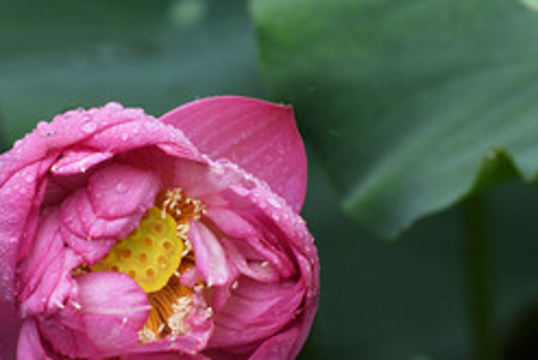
Depth-wise, of the pink lotus flower located at (x=138, y=286) and the spot at (x=279, y=44), the nearer is the pink lotus flower located at (x=138, y=286).
The yellow seed pod located at (x=147, y=252) has a depth from the camera of 798 mm.
The spot at (x=279, y=75) has a depth from the camera of 1010 mm.
In camera coordinates, the spot at (x=157, y=136) has a depth of 775 mm.
From the pink lotus flower located at (x=138, y=286) to the spot at (x=279, y=44) it is 278 mm.
The camera is separated from the spot at (x=373, y=166) by 993 mm.
The actual distance between the yellow seed pod located at (x=147, y=252) and the spot at (x=157, y=136) is close to 50 mm.
